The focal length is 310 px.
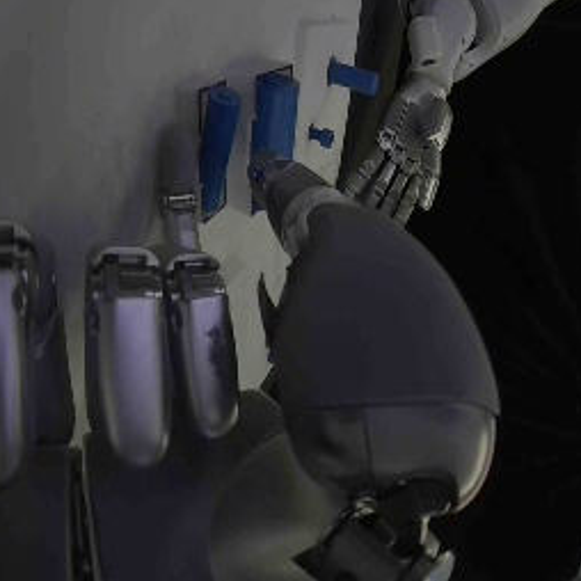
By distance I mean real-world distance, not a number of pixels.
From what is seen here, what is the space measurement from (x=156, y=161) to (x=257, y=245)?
5.04 inches

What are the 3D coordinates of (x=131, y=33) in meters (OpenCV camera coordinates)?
(-0.057, -0.074, 0.084)

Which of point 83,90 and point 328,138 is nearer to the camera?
point 83,90

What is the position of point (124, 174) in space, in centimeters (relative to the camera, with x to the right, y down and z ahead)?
(-6.6, -3.6, 10.7)

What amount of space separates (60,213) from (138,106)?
0.046 m

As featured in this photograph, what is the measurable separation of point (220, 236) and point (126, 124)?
9.7cm

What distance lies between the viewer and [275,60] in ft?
0.566

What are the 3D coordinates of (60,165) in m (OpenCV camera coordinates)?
(-0.078, -0.031, 0.081)

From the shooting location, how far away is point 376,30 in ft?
1.214

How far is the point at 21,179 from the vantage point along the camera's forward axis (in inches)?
2.75

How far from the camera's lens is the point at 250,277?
0.821 ft

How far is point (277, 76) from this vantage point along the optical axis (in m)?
0.144

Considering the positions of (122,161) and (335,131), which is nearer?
(122,161)

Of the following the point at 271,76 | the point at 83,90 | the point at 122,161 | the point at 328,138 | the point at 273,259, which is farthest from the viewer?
the point at 273,259

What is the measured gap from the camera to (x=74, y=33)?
0.066m

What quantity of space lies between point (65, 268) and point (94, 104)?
52 mm

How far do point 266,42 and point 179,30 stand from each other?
7.2 centimetres

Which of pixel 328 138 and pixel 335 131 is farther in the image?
pixel 335 131

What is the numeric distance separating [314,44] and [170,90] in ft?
0.460

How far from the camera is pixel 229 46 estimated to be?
0.132m

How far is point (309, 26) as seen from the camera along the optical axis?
18.9cm

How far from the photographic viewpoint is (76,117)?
0.080 m

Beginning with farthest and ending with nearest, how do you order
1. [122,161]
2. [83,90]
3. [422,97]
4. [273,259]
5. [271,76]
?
[422,97]
[273,259]
[271,76]
[122,161]
[83,90]
